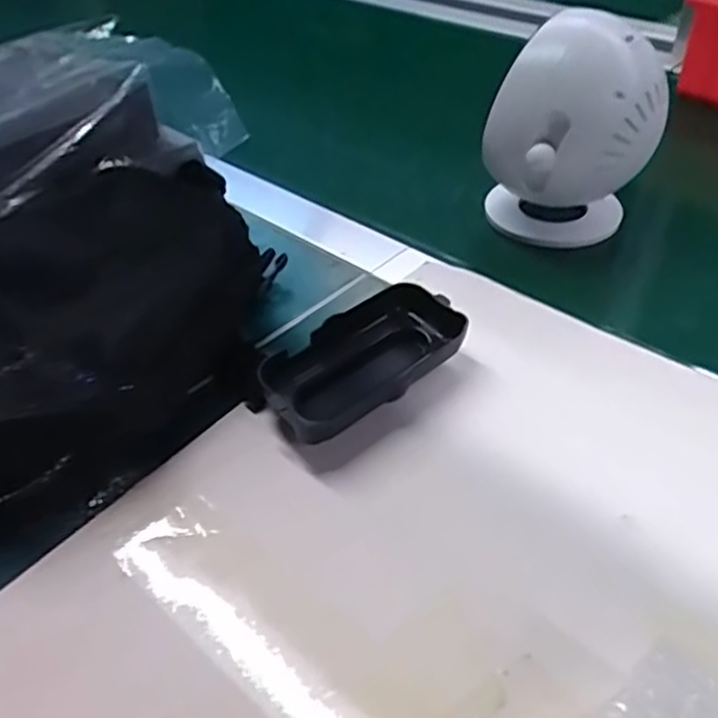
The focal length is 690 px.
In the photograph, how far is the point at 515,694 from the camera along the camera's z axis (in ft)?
0.81

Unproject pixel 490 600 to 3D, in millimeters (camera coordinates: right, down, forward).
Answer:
(53, 97, 276)

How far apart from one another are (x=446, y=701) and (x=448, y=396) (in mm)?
150

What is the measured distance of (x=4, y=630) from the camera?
26.9 centimetres

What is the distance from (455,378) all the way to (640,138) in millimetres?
182

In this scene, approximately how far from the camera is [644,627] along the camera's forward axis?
0.26 m

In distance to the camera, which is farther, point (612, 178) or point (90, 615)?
point (612, 178)

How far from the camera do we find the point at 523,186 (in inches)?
16.45

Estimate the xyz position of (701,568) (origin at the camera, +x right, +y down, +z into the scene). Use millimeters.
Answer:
(140, 85, 281)

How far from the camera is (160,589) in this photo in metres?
0.28

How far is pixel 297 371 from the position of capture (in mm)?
349

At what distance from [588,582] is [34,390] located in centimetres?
24.5

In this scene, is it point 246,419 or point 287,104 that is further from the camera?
point 287,104

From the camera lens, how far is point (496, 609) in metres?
0.27

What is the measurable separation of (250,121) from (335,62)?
0.418 feet

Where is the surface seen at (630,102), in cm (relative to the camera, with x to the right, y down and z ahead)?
(15.3, -14.4, 38.6)

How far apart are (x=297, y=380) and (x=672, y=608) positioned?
0.634 ft

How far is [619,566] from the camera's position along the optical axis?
283 mm

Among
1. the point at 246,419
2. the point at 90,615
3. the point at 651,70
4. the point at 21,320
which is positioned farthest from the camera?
the point at 651,70

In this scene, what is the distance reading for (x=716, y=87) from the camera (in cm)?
58.2

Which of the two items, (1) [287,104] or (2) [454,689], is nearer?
(2) [454,689]

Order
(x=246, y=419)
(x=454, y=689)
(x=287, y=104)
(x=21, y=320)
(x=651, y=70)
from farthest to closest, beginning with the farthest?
(x=287, y=104), (x=651, y=70), (x=246, y=419), (x=21, y=320), (x=454, y=689)
